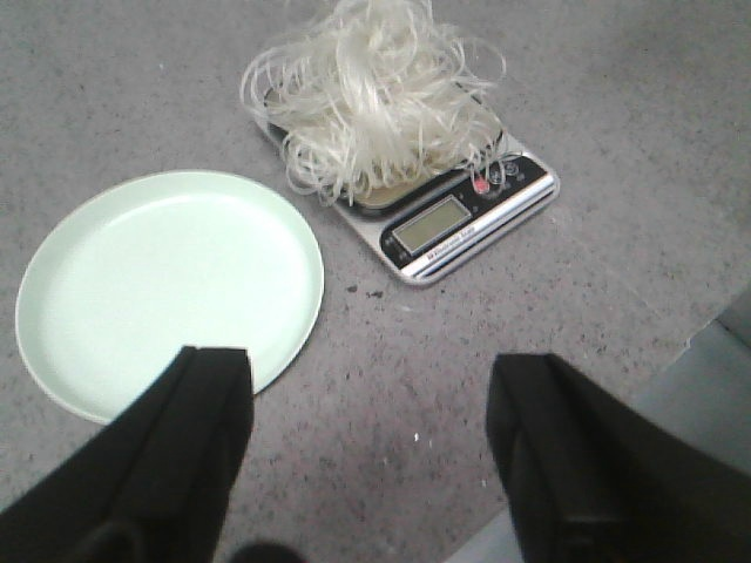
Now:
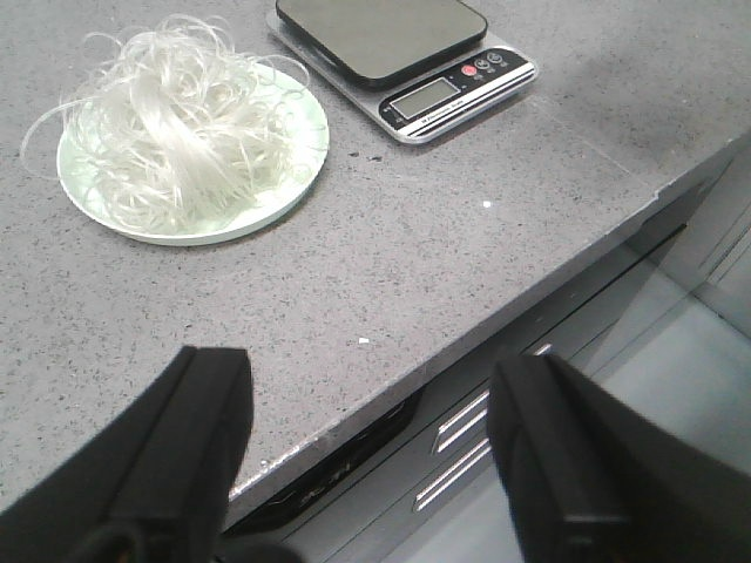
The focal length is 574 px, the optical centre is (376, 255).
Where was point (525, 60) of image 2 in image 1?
[544, 170]
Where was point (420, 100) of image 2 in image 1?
[427, 227]
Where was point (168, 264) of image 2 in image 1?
hidden
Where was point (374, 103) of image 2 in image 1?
[375, 233]
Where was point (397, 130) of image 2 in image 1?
[400, 270]
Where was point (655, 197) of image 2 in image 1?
[687, 346]
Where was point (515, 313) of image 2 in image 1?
hidden
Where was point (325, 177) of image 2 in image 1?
[321, 321]
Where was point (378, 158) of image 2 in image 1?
[379, 294]
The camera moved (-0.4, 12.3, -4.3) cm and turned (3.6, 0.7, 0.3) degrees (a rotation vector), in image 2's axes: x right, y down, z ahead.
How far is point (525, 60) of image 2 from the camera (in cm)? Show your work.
Same point in image 1: (544, 170)
Lens distortion: small
Without the rotation = (544, 170) rotated by (-3.6, -0.7, -0.3) degrees = (535, 206)
Disparity in y = 206 - 60 = 146 px
Pixels from centre = 206 - 255 = -49 px
Depth = (focal length · move down - pixels from centre · move ahead) / disparity = (574 · 12.3 - (-49) · (-4.3)) / 146 = (7060.2 - 210.7) / 146 = 6849.5 / 146 = 46.9 cm
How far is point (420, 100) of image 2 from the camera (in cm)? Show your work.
Same point in image 1: (427, 227)
Lens distortion: small
Without the rotation = (427, 227) rotated by (-3.6, -0.7, -0.3) degrees = (420, 263)
Disparity in y = 263 - 100 = 163 px
Pixels from centre = 263 - 255 = 8 px
Depth = (focal length · move down - pixels from centre · move ahead) / disparity = (574 · 12.3 - 8 · (-4.3)) / 163 = (7060.2 - (-34.4)) / 163 = 7094.6 / 163 = 43.5 cm
